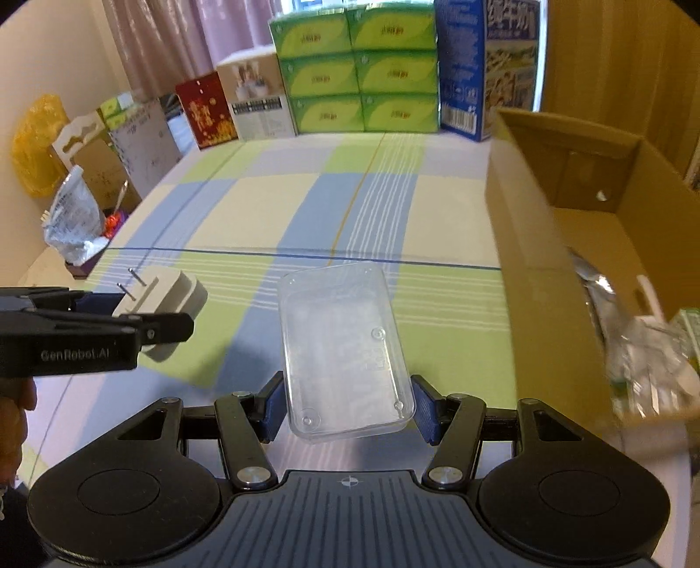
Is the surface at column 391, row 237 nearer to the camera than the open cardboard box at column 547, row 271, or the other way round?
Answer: The open cardboard box at column 547, row 271, by the look of it.
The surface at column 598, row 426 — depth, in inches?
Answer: The depth is 4.0 in.
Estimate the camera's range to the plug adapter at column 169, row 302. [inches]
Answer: Depth: 7.3 in.
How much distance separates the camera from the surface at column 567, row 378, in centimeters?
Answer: The surface at column 567, row 378 sits about 14.1 cm away.
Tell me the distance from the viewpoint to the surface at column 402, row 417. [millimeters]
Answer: I'd say 120 mm.
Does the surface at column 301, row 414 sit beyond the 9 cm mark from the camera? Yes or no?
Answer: Yes
